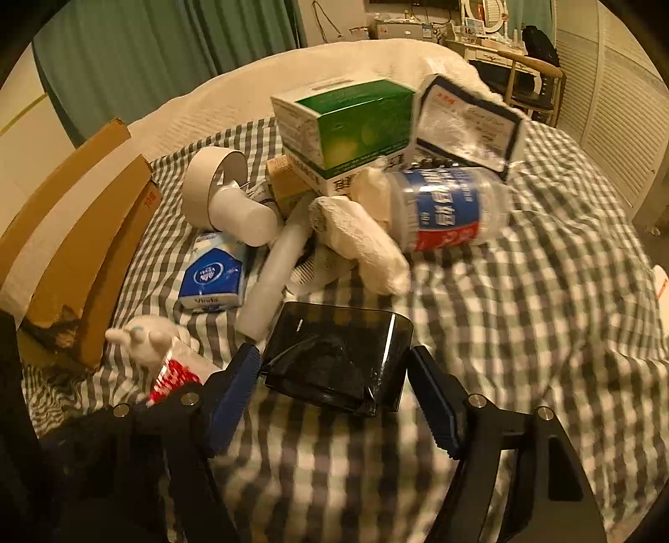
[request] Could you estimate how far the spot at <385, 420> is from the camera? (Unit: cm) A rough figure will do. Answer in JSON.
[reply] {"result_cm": 11}
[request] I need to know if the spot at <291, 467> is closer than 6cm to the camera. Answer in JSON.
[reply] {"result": false}
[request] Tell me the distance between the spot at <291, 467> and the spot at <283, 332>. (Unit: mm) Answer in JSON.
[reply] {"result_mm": 72}
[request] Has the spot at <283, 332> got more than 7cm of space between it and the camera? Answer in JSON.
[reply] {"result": true}
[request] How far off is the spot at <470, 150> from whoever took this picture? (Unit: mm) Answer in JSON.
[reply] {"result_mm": 198}
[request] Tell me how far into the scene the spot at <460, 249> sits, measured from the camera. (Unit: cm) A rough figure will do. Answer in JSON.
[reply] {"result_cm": 17}
